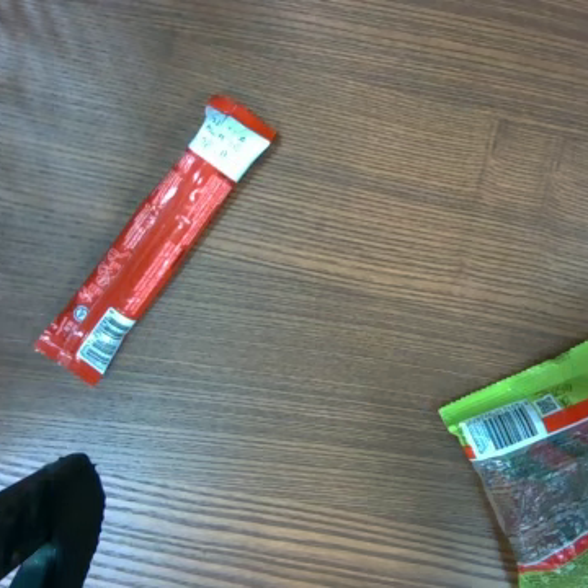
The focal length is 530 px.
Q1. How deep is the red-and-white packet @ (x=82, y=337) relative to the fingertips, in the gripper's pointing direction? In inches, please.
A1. Around 5.8 inches

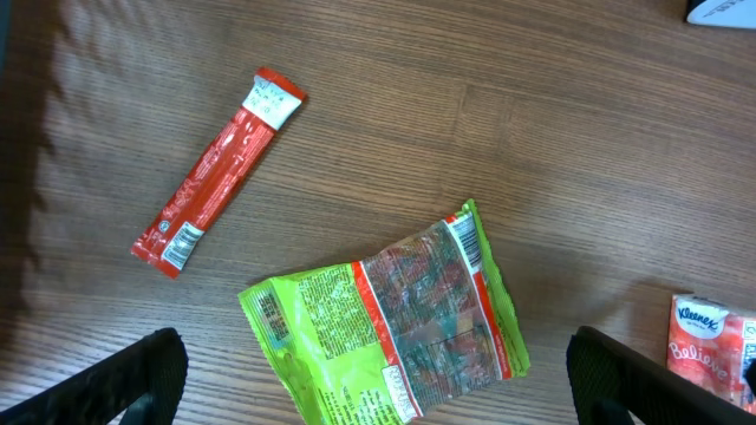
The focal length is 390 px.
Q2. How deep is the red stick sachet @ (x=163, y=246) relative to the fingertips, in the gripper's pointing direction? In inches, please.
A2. Around 5.7 inches

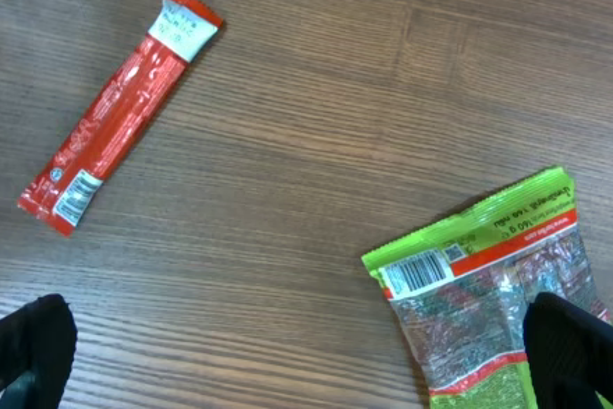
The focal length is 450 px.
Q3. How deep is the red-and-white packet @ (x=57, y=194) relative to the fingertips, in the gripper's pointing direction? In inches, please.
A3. Around 5.8 inches

